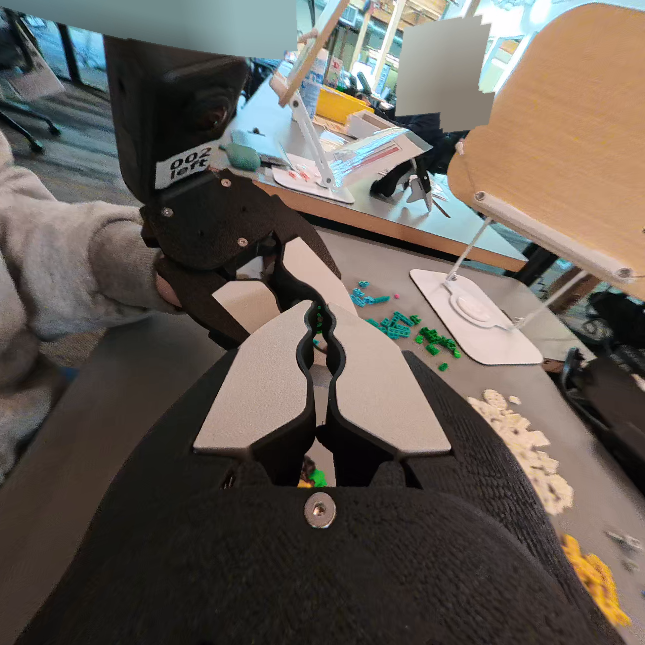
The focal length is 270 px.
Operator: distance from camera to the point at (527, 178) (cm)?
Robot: About 36.7 centimetres
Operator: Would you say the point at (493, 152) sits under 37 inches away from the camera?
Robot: Yes
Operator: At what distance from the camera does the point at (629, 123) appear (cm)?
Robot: About 31.2 centimetres
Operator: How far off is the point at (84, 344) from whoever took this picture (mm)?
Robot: About 1004 millimetres
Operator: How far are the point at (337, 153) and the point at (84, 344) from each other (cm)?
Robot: About 110.0 centimetres
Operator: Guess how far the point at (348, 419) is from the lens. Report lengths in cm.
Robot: About 7.2 centimetres
